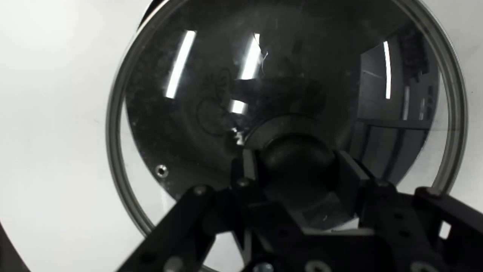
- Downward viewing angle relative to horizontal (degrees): 73 deg
